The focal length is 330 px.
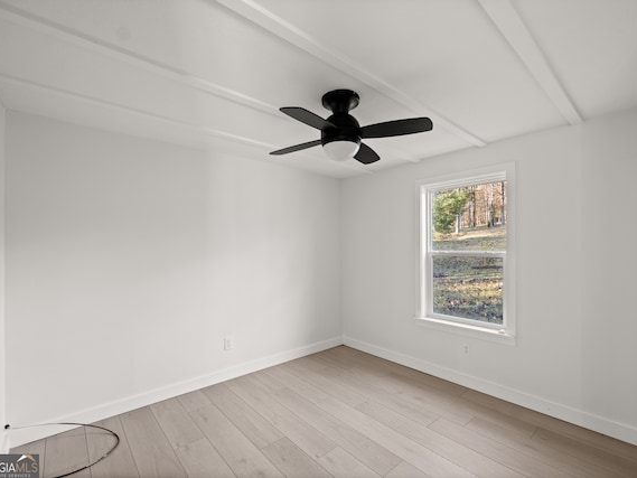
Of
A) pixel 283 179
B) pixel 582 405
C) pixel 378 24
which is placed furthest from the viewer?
pixel 283 179

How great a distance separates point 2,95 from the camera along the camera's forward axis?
2.08 m

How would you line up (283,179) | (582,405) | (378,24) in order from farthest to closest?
(283,179) → (582,405) → (378,24)

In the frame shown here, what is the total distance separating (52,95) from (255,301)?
2.40 meters

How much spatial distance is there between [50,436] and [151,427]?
2.18ft

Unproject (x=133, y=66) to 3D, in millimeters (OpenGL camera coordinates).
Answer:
(-974, 911, -1759)

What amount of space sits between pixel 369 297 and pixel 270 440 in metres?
2.15

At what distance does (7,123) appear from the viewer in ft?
7.49

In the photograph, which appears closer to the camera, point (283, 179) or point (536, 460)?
point (536, 460)

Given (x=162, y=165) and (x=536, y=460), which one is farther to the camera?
(x=162, y=165)

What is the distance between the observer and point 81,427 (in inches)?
99.1

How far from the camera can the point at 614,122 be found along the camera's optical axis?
231 cm

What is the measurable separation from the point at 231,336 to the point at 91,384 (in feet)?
3.90

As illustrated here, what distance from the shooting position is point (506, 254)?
2892mm

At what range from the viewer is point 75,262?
2.54 m

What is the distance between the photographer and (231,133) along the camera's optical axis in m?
2.76

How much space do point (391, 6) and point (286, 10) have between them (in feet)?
1.39

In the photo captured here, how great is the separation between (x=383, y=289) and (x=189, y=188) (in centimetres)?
241

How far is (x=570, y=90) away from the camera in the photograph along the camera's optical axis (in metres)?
2.00

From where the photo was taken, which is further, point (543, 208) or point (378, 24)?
point (543, 208)

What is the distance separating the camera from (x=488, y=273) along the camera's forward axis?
3121mm

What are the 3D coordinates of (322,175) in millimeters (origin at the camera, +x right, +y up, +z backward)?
(61, 822, -4234)

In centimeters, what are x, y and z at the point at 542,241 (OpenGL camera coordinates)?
(184, -2, -266)
